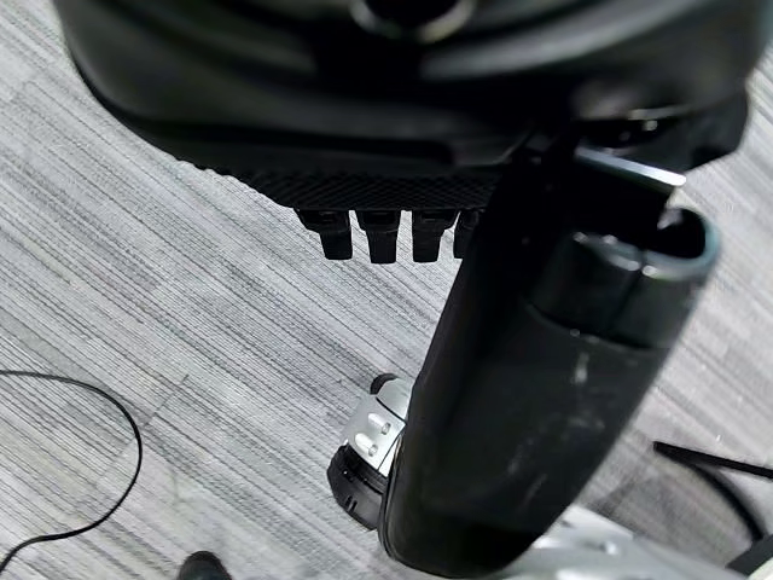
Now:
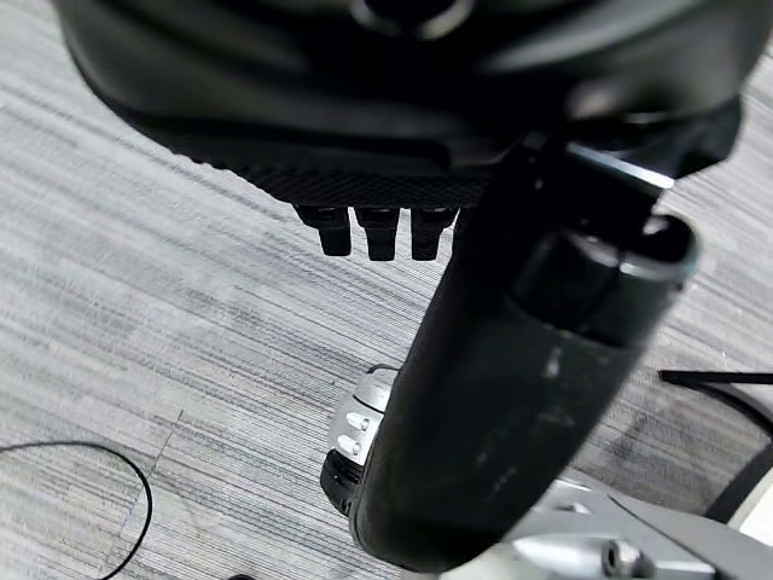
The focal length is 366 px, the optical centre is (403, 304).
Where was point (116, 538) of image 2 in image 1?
[91, 487]
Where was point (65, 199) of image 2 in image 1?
[121, 142]
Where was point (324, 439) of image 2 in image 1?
[319, 434]
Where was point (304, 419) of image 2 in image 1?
[304, 411]
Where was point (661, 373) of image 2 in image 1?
[655, 444]
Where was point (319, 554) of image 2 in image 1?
[288, 548]
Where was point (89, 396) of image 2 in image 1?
[99, 340]
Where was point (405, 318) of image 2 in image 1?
[423, 333]
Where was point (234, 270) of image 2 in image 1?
[270, 248]
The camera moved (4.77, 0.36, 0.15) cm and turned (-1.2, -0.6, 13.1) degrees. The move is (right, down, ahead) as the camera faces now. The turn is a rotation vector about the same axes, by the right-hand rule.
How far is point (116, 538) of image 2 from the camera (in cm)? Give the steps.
Same point in image 1: (91, 487)
Lens distortion: small
Without the rotation = (91, 487) rotated by (1.2, 0.6, -13.1) degrees = (149, 540)
Parallax in x = 149 - 116 = 33 px
Pixels from centre = 149 - 403 = -254 px
Depth = (focal length * move right - pixels from centre * move ahead) / parallax = (366 * 4.77 - (-254) * 0.15) / 33 = (1745.82 - (-38.1)) / 33 = 1783.92 / 33 = 54.1 cm
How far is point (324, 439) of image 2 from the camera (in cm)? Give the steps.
Same point in image 1: (319, 434)
Lens distortion: small
Without the rotation = (319, 434) rotated by (1.2, 0.6, -13.1) degrees = (354, 440)
Parallax in x = 354 - 324 = 30 px
Pixels from centre = 354 - 403 = -49 px
Depth = (focal length * move right - pixels from centre * move ahead) / parallax = (366 * 4.77 - (-49) * 0.15) / 30 = (1745.82 - (-7.35)) / 30 = 1753.17 / 30 = 58.4 cm
